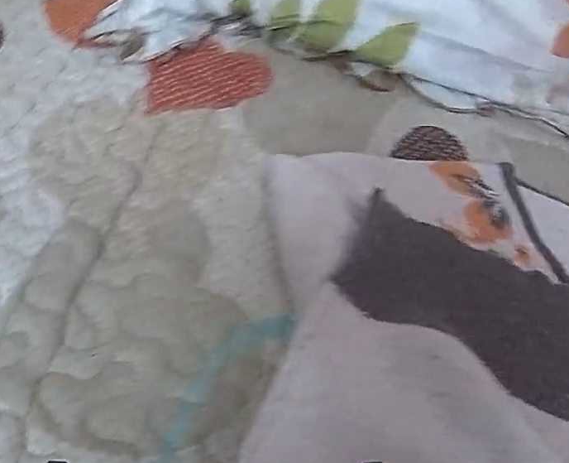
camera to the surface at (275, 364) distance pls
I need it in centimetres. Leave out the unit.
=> 20.2
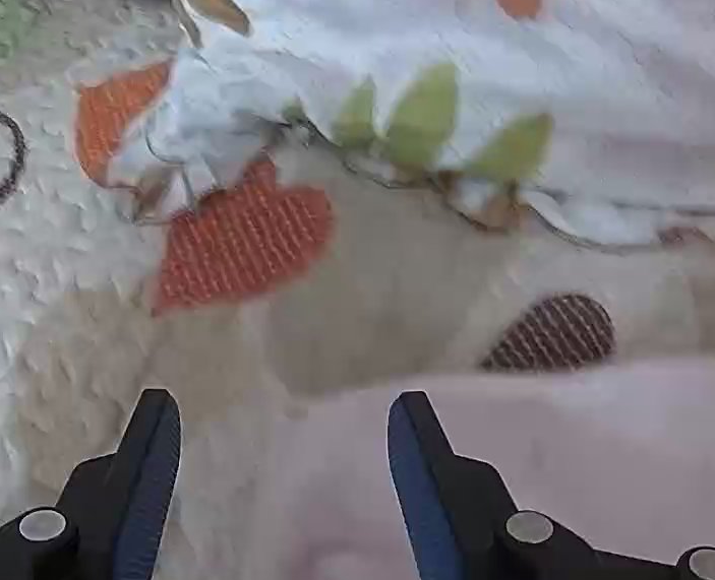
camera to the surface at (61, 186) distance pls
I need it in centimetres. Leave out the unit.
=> 32.0
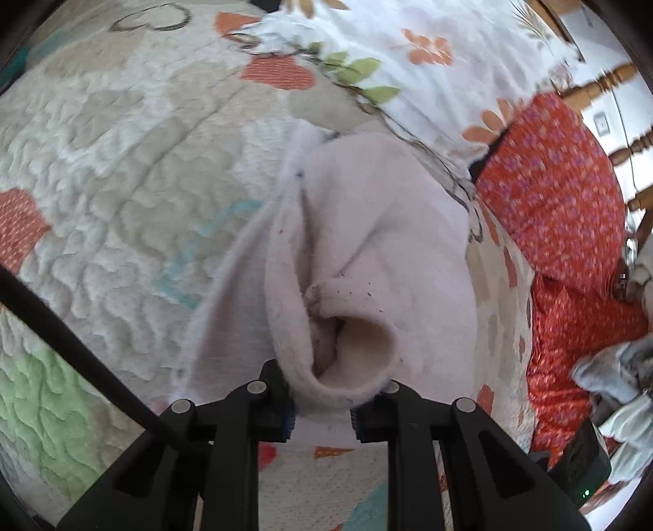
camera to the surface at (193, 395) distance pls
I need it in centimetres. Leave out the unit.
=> 11.0
